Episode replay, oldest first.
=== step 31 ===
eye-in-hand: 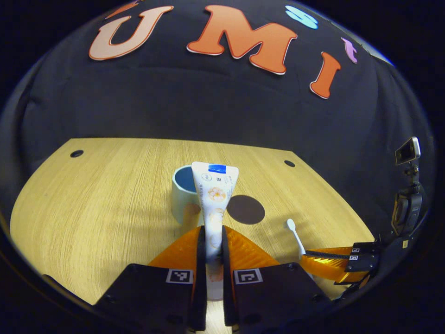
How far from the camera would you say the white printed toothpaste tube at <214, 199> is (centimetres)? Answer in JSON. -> {"result_cm": 13.5}
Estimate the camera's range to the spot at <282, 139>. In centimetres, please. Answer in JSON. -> {"result_cm": 66.6}
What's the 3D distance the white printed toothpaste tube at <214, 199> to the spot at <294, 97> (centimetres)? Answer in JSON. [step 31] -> {"result_cm": 62.4}
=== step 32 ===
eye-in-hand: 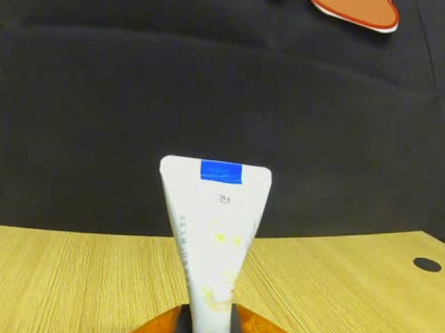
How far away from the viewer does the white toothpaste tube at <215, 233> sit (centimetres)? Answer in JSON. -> {"result_cm": 13.3}
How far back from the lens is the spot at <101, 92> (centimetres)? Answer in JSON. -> {"result_cm": 36.2}
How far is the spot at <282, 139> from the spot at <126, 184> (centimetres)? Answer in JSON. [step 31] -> {"result_cm": 66.4}
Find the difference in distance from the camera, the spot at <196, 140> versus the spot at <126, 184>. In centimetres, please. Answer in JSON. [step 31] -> {"result_cm": 27.4}
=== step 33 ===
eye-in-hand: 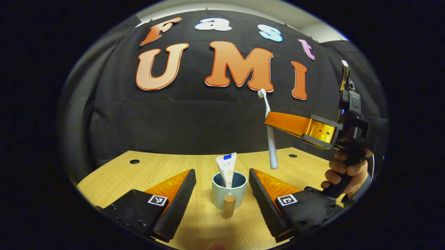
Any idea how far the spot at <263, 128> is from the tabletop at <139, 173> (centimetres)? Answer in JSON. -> {"result_cm": 66.5}
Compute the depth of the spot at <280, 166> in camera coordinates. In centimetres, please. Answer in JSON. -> {"result_cm": 44.5}
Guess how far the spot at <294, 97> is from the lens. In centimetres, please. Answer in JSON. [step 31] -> {"result_cm": 51.9}
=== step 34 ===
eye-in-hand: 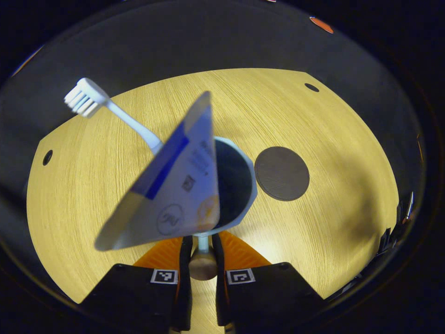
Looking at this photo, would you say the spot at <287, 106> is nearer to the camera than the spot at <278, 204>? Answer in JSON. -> {"result": false}
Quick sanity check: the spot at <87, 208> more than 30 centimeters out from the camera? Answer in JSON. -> {"result": false}
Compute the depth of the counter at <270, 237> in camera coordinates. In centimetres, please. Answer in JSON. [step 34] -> {"result_cm": 17.8}
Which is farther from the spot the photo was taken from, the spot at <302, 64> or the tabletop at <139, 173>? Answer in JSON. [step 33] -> {"result": "spot at <302, 64>"}
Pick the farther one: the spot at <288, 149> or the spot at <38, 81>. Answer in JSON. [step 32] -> {"result": "spot at <288, 149>"}
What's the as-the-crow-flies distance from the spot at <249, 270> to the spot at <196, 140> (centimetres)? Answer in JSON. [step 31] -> {"result_cm": 55.0}
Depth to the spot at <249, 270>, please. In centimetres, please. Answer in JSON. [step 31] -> {"result_cm": 6.7}
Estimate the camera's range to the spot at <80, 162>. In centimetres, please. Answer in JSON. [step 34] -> {"result_cm": 19.9}
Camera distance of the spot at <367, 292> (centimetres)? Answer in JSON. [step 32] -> {"result_cm": 39.4}
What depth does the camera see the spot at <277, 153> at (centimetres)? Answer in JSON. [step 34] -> {"result_cm": 23.3}
